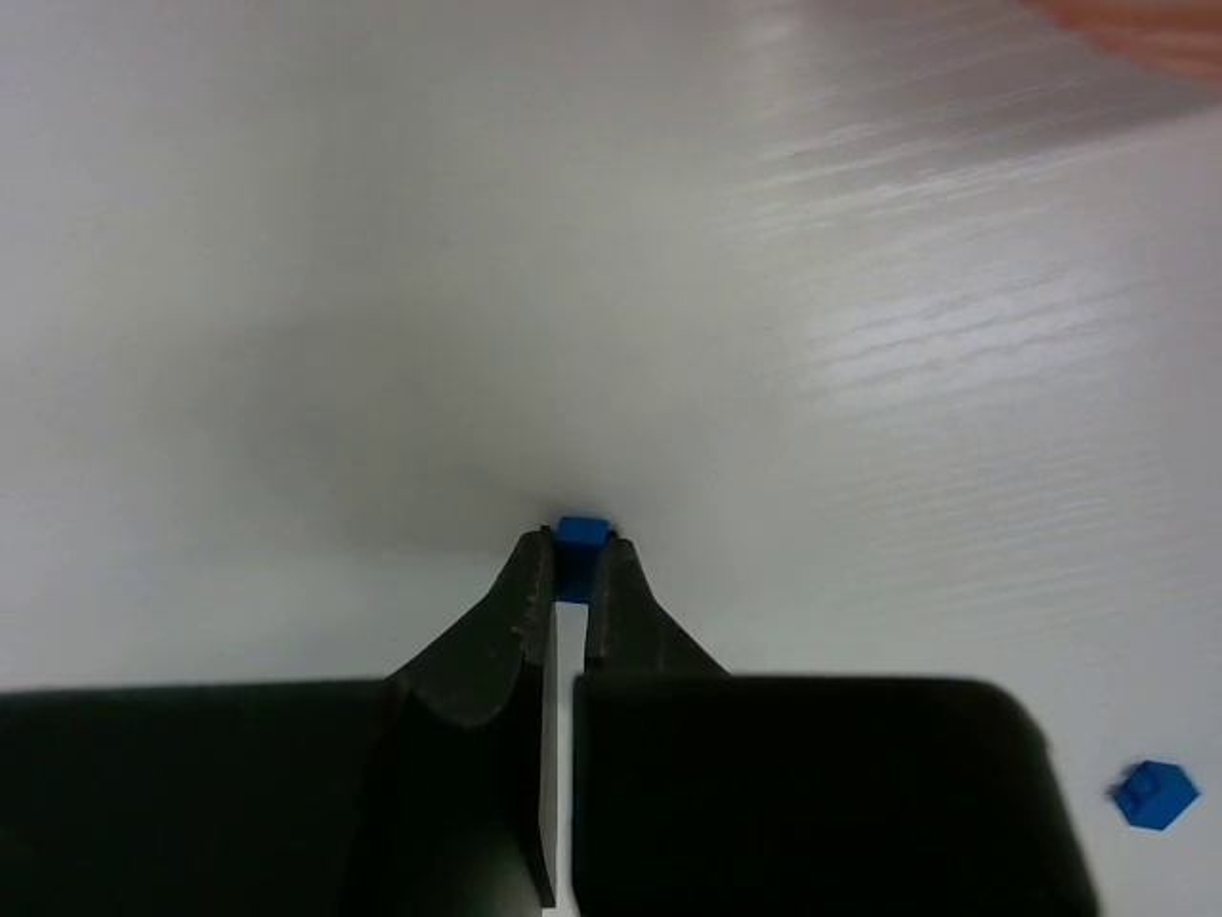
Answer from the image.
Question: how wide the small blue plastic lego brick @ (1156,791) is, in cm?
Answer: I'd say 1.8cm.

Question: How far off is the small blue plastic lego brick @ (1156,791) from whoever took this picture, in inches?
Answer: Estimated at 7.1in.

